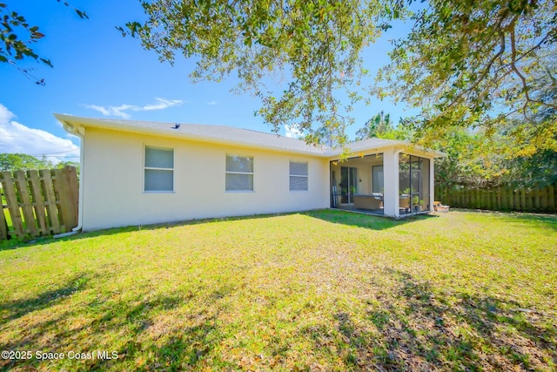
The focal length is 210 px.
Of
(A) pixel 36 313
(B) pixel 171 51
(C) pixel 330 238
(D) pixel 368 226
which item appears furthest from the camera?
(D) pixel 368 226

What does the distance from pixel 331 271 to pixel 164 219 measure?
233 inches

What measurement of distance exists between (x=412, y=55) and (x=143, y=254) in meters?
6.59

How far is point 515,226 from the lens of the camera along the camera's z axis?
643cm

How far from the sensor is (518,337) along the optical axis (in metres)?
1.93

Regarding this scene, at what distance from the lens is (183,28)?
3.50 meters

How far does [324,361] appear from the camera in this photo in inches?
66.4

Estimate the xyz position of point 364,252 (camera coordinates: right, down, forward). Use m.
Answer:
(1.73, 1.33, 4.16)

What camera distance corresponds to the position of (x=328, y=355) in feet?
5.73

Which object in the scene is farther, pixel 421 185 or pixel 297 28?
pixel 421 185

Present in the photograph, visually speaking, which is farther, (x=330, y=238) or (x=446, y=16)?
(x=330, y=238)

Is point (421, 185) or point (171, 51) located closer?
point (171, 51)

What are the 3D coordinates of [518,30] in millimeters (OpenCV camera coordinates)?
(4455, -2879, 3838)

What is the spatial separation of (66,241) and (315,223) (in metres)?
6.54

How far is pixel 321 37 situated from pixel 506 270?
4.95 meters

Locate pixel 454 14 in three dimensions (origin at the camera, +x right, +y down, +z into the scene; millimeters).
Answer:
(2445, -2378, 2865)

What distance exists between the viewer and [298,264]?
11.6 feet

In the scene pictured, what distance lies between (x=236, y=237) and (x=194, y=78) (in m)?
3.80

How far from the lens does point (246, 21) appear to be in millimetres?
2967

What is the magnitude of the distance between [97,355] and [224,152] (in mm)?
6906

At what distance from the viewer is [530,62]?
4922 millimetres

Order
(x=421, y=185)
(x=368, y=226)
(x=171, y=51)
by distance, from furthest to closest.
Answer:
(x=421, y=185), (x=368, y=226), (x=171, y=51)

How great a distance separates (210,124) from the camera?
1073cm
